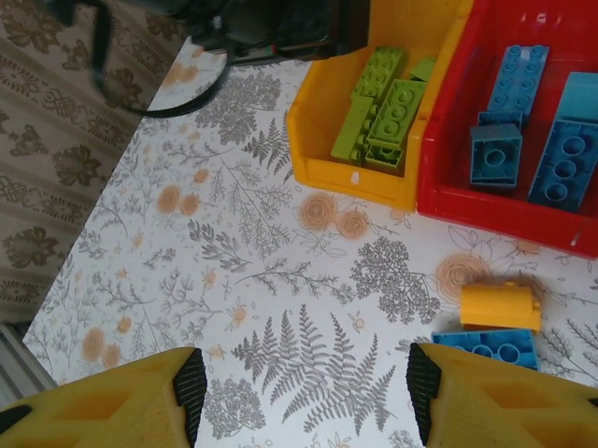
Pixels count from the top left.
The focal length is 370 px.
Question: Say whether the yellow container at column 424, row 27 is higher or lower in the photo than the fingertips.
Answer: higher

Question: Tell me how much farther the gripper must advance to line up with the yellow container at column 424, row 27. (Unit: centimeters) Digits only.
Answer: 30.2

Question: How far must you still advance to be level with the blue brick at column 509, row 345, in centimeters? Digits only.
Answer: 11.5

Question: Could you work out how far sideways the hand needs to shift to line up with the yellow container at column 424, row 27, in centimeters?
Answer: right by 11.3

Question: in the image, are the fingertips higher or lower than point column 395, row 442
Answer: higher

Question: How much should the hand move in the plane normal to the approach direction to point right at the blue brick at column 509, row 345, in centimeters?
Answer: right by 14.0 and down by 10.6

